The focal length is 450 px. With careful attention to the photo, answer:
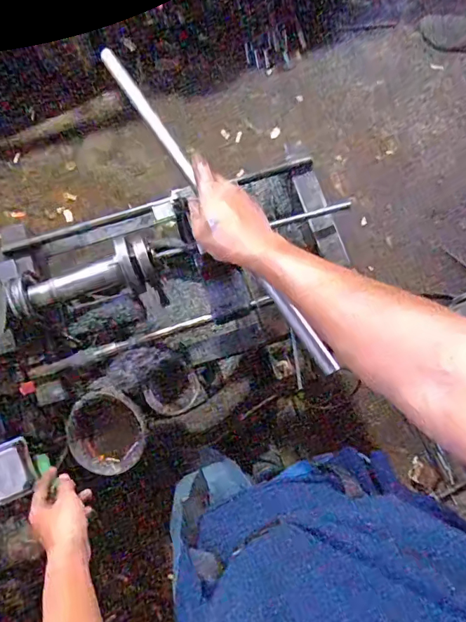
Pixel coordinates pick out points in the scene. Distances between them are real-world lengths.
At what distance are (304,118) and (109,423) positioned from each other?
1.292 metres

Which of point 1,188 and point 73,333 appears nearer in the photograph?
point 73,333

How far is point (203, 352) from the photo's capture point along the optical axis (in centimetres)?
73.4

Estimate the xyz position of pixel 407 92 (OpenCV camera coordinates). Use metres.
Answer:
(0.633, -0.794, 1.637)

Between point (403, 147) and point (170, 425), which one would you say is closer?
point (170, 425)

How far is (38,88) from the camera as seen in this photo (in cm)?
150.3

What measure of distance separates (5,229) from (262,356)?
3.644 ft

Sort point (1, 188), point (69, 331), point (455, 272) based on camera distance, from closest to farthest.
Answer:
point (69, 331), point (455, 272), point (1, 188)

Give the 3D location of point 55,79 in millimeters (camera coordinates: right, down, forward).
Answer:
(-588, -767, 1496)

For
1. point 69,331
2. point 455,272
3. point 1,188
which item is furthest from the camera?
point 1,188

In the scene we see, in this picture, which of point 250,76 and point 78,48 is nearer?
point 78,48

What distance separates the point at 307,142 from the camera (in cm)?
158.0

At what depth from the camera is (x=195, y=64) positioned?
1582mm

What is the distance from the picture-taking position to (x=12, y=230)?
4.759 feet

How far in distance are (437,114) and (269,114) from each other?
61.5 cm

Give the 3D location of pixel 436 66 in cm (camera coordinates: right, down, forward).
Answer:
(74.9, -89.9, 165.6)

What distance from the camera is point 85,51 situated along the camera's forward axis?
1.449 m

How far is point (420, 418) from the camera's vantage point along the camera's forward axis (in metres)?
0.321

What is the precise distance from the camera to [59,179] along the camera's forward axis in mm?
1540

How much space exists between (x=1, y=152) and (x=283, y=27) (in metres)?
1.051

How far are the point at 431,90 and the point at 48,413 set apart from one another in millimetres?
1683

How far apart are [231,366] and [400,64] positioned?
1411mm

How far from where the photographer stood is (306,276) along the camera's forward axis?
0.404 m
